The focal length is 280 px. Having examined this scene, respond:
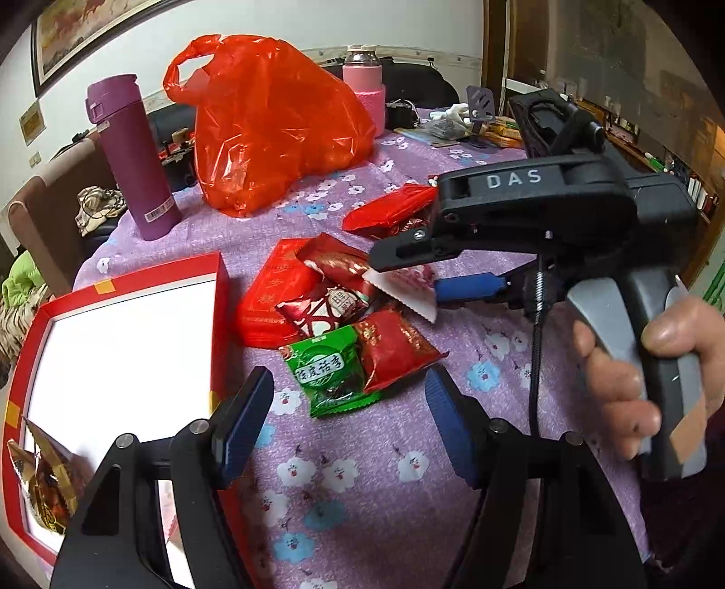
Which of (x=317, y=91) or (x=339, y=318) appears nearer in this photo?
(x=339, y=318)

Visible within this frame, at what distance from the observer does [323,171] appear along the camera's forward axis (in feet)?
1.117

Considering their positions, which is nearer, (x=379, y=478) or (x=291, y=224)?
(x=379, y=478)

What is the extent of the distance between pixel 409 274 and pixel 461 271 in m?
0.072

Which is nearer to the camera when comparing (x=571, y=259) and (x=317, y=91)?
(x=571, y=259)

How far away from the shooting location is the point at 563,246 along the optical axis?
0.098m

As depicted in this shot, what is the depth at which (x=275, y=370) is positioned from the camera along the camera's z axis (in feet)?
0.569

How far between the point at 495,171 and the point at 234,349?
7.35 inches

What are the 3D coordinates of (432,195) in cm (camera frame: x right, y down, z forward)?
(8.6, -10.3, 26.4)

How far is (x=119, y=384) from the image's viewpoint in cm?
15.3

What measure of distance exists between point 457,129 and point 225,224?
1.449ft

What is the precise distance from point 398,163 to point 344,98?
4.82 inches

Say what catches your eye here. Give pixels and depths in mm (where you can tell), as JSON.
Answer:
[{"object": "gold-wrapped snack", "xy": [43, 480]}, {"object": "red box", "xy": [218, 290], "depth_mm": 184}, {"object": "purple flowered tablecloth", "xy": [363, 490], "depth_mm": 121}, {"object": "green snack packet", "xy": [329, 369], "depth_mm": 149}, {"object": "big orange-red plastic bag", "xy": [272, 123], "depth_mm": 265}, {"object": "purple flask", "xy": [132, 159], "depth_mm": 214}]

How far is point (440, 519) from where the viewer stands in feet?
0.347

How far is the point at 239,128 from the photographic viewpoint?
0.260 m

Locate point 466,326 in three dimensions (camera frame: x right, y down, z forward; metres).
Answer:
(0.084, 0.022, 0.188)

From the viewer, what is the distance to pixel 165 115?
1.051 metres

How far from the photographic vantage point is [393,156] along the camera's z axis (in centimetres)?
39.1
